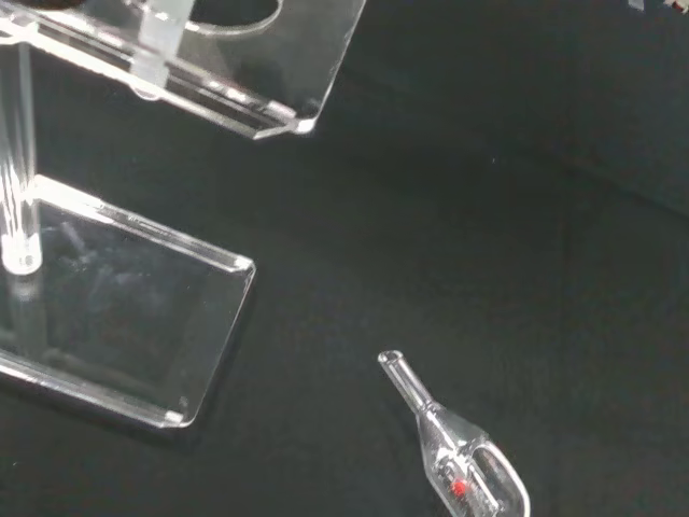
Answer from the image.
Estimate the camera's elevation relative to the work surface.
29.3 cm

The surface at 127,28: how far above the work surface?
18.6 cm

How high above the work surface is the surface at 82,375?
0.0 cm

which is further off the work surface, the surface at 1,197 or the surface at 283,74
the surface at 283,74

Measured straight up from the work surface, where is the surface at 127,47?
18.5 cm

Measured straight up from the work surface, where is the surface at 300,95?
18.7 cm

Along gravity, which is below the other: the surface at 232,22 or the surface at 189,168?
the surface at 189,168

